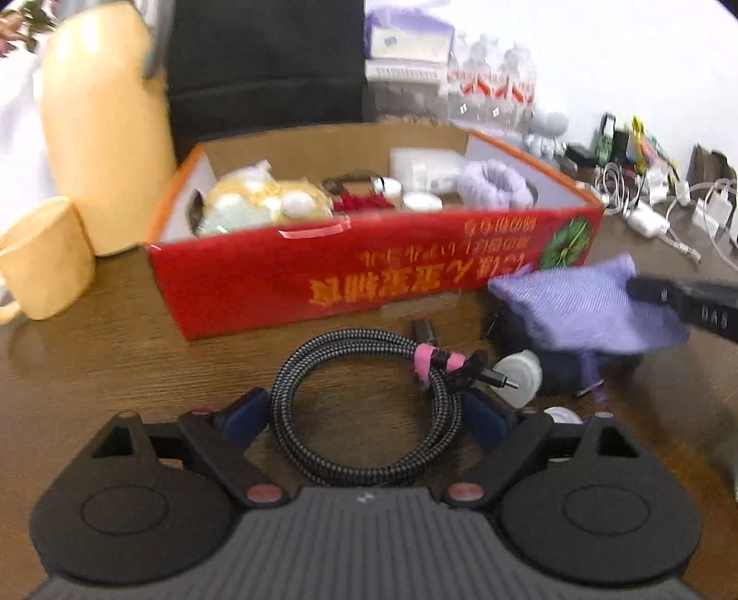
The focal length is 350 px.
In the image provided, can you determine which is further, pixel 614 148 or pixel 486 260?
pixel 614 148

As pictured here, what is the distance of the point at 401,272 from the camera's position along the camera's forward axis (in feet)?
0.679

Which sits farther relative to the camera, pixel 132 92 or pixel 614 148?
pixel 614 148

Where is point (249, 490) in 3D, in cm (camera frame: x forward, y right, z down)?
(6.1, -2.4, 3.7)

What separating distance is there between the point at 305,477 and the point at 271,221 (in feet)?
0.528

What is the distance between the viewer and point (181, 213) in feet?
0.701

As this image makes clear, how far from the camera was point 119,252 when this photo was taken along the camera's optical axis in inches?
10.70

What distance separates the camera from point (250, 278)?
0.178 meters

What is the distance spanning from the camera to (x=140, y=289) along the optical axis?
0.768 feet

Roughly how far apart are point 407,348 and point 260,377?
0.082 metres

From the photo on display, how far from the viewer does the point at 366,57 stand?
0.323 metres

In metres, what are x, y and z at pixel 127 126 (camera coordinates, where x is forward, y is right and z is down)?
(0.216, -0.212, -0.160)

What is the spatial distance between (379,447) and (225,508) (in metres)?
0.111

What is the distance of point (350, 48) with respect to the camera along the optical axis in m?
0.328

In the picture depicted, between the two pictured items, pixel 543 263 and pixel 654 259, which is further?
pixel 654 259

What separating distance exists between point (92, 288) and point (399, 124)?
363mm

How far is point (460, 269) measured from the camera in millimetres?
219

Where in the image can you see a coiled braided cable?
(364, 406)
